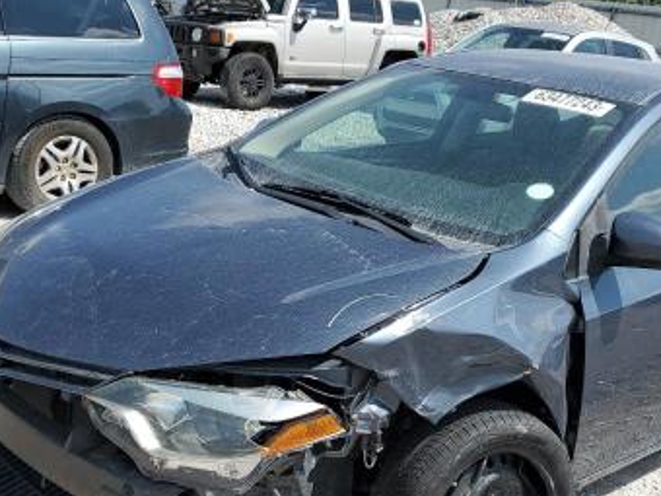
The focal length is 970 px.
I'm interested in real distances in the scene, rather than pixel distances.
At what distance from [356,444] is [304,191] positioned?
3.58 ft

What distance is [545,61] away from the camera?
3955 mm

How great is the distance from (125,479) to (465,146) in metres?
1.70

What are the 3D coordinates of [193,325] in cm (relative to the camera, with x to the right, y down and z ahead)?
(-36, 21, 259)

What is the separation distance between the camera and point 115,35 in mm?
6938

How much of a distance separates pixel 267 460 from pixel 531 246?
1.06 m

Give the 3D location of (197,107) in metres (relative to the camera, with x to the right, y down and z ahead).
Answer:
(-1.78, -1.88, 13.64)

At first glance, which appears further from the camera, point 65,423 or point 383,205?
point 383,205

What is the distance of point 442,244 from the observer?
297 centimetres

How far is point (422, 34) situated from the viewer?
53.0ft

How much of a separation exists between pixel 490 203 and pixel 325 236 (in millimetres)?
567

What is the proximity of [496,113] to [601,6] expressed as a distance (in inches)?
1013

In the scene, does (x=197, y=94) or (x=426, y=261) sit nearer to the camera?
(x=426, y=261)

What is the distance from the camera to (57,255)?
10.0ft

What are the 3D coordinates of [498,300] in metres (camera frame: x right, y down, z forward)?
(0.48, 0.15, 2.77)

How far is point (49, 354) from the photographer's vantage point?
2.64m

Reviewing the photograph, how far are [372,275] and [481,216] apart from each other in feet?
1.79

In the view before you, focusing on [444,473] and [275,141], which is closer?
[444,473]

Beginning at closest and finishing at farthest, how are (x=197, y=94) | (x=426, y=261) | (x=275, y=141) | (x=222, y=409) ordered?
(x=222, y=409), (x=426, y=261), (x=275, y=141), (x=197, y=94)

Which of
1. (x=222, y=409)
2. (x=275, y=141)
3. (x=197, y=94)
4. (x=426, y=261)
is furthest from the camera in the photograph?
(x=197, y=94)

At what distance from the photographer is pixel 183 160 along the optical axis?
3985mm

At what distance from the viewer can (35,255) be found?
10.2 feet

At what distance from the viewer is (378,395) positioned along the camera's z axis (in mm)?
2560
